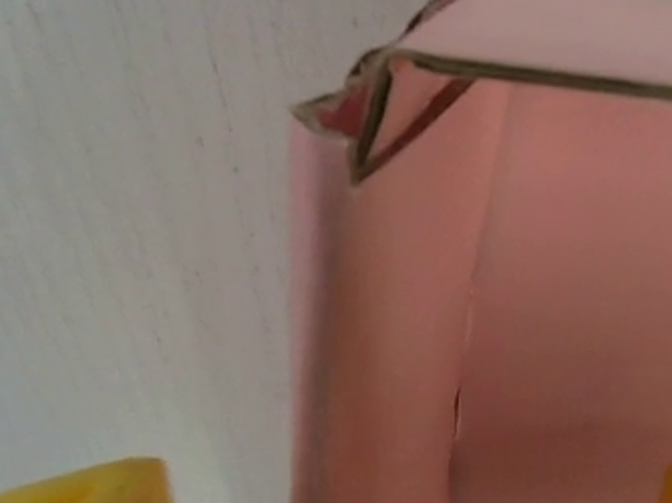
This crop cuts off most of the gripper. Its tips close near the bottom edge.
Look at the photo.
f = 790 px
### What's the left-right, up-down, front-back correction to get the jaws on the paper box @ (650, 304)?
right by 2.9 cm / up by 1.8 cm / forward by 1.5 cm

